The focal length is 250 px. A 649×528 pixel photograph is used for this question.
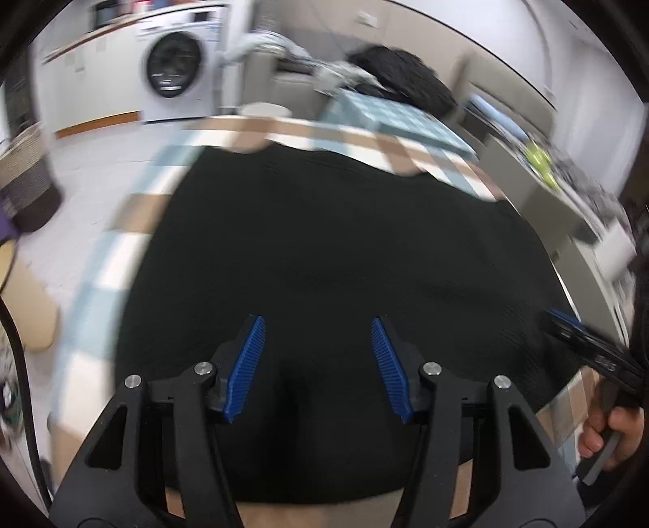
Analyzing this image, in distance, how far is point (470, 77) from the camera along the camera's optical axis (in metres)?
2.051

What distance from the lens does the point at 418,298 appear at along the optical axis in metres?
0.235

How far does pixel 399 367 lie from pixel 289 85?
1.697 metres

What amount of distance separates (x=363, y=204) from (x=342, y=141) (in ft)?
0.877

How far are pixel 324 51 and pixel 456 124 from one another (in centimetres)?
179.7

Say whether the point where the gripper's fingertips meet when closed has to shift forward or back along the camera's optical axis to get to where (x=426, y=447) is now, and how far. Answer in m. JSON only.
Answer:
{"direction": "back", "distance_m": 0.089}

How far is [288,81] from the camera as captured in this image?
1302 mm

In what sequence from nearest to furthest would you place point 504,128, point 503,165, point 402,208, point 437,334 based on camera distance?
1. point 437,334
2. point 402,208
3. point 503,165
4. point 504,128

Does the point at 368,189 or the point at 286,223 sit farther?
the point at 368,189

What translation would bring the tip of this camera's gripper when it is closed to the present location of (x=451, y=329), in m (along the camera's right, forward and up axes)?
(0.132, 0.082, -0.033)

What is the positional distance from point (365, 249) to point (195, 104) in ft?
6.184

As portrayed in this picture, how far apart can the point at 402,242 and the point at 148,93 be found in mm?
2105

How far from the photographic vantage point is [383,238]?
0.953 feet

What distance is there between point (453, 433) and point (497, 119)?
341.4 cm

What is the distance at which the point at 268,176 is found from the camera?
0.320 metres

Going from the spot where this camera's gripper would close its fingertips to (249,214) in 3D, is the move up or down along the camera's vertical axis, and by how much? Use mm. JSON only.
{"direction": "up", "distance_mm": 84}

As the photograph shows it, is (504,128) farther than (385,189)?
Yes

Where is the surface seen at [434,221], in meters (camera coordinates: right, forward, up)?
(0.170, 0.331, 0.055)

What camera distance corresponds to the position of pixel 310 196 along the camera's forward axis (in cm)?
31.5

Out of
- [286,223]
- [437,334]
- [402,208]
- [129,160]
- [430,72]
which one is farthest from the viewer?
[430,72]

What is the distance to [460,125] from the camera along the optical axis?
7.674 ft

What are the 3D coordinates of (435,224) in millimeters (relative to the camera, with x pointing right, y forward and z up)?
(169, 325, 49)

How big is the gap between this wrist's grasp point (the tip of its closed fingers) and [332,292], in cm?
9.4

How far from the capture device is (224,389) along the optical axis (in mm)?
67

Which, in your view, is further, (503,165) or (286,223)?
(503,165)

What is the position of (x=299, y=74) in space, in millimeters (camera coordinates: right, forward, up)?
(-112, 1391, 1279)

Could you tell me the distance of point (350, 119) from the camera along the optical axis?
1.049 meters
